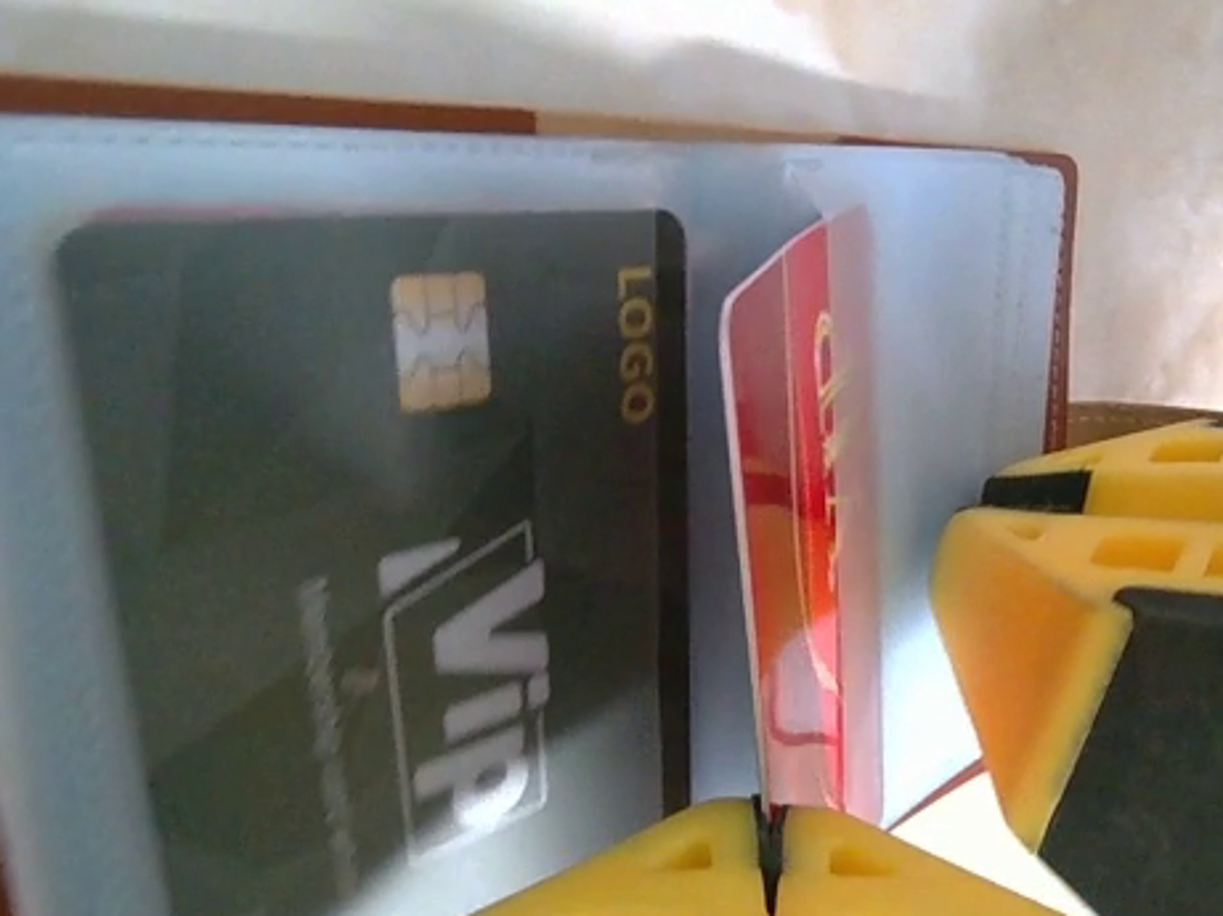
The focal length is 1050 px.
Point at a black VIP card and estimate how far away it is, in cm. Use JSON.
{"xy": [386, 444], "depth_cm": 8.8}
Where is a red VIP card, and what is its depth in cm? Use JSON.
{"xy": [797, 325], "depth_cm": 11.5}
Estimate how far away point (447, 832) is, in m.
0.099
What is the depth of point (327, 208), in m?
0.084
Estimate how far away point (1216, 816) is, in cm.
10.8
